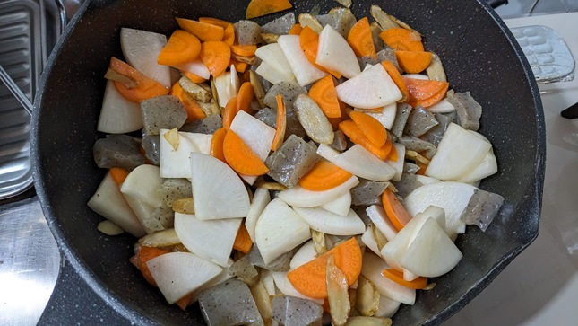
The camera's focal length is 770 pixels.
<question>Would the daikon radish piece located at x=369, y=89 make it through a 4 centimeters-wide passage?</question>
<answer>yes</answer>
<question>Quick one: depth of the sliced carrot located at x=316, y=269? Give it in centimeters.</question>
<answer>about 47.8 centimeters</answer>
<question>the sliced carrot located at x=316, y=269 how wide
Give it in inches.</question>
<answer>about 1.0 inches</answer>
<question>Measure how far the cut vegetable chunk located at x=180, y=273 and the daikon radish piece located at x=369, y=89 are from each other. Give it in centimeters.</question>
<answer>about 17.7 centimeters</answer>
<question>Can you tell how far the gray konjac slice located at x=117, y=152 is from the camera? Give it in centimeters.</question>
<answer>about 50.4 centimeters</answer>
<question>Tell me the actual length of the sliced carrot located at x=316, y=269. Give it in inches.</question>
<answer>about 1.9 inches</answer>
